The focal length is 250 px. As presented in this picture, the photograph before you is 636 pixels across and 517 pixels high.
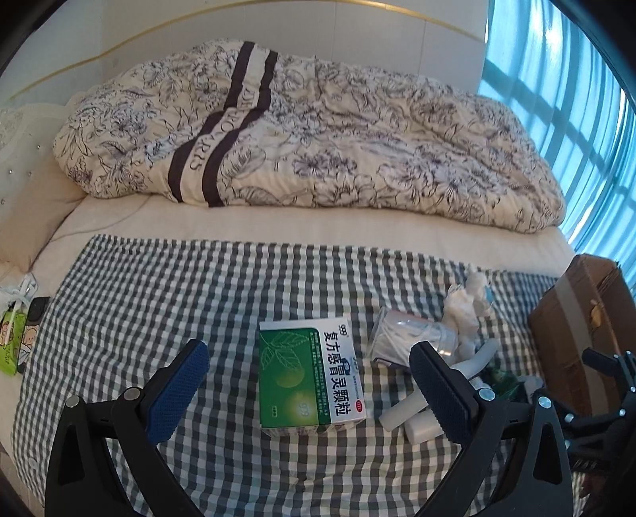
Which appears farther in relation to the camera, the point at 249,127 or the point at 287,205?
the point at 249,127

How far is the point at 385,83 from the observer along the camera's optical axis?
0.538 metres

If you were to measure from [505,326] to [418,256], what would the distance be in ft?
0.573

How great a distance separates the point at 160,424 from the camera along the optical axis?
6.1 centimetres

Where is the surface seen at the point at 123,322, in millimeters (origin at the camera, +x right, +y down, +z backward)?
(-258, 69, -267)

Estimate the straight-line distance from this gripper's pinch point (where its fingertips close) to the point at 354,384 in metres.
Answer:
0.068

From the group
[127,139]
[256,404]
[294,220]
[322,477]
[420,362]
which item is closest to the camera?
[420,362]

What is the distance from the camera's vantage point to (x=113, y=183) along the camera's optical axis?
436 millimetres

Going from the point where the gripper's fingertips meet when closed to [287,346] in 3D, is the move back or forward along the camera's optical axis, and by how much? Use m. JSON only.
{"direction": "forward", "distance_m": 0.056}

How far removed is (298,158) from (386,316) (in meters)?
0.331

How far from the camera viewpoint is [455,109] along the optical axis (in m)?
0.473

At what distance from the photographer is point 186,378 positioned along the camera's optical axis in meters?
0.086

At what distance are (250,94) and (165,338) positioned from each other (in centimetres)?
64.5

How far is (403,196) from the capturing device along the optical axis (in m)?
0.399

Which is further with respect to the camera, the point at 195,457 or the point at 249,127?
the point at 249,127

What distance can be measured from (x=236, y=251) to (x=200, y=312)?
11.0 centimetres

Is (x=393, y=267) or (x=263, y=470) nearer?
(x=263, y=470)

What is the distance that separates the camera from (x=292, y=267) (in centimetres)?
33.8

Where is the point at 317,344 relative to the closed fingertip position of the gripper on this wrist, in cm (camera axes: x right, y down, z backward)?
(0.7, 2.2, -5.9)

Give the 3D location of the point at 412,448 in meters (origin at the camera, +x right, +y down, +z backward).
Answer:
(0.107, 0.180, -0.187)

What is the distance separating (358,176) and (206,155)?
310mm

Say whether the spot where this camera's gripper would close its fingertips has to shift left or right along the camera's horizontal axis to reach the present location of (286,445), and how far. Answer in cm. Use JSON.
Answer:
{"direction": "left", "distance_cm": 2.0}

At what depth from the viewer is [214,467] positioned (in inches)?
6.75

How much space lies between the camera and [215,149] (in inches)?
17.43

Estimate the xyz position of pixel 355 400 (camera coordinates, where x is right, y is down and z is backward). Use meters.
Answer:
(0.034, 0.092, -0.157)

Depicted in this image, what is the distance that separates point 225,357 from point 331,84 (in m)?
0.767

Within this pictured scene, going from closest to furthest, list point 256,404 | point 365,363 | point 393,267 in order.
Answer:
point 256,404, point 365,363, point 393,267
